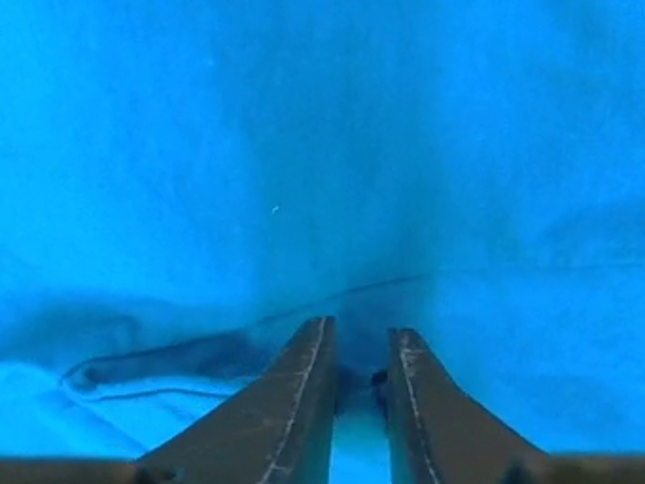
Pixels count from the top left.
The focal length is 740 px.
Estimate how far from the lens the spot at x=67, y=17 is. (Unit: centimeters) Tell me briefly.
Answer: The range from the camera to the spot at x=67, y=17 is 15.8 cm.
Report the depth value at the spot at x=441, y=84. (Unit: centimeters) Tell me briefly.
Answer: The camera is separated from the spot at x=441, y=84 by 14.7 cm.
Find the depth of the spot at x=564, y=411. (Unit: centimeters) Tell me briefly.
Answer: The camera is separated from the spot at x=564, y=411 by 16.1 cm.
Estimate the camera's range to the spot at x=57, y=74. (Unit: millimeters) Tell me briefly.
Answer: Seen from the camera, the spot at x=57, y=74 lies at a depth of 162 mm.
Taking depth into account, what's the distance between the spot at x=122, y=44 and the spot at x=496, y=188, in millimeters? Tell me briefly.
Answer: The spot at x=496, y=188 lies at a distance from the spot at x=122, y=44 of about 83 mm.
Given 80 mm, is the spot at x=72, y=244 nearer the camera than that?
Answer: no
